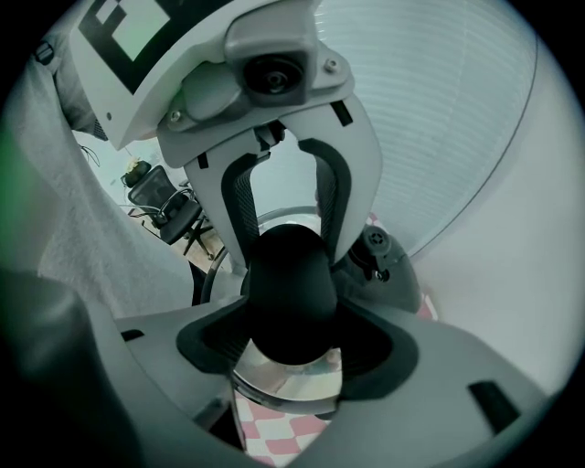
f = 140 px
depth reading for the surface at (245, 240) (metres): 0.10
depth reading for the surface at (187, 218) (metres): 1.14
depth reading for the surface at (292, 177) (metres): 0.49
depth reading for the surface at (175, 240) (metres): 1.07
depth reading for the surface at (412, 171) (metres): 0.27
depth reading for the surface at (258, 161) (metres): 0.07
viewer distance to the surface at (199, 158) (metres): 0.06
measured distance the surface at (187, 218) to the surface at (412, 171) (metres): 1.58
